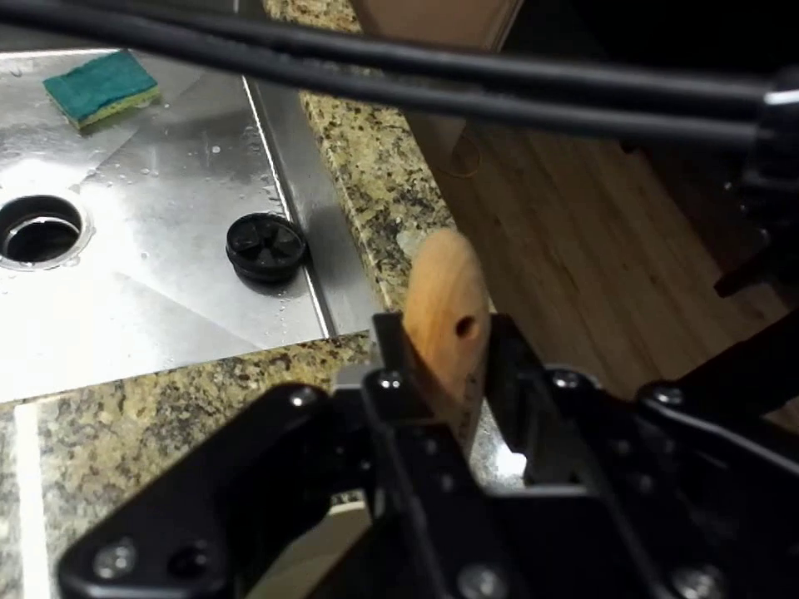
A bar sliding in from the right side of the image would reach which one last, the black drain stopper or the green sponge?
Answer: the green sponge
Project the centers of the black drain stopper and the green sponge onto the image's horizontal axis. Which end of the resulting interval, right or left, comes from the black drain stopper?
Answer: right
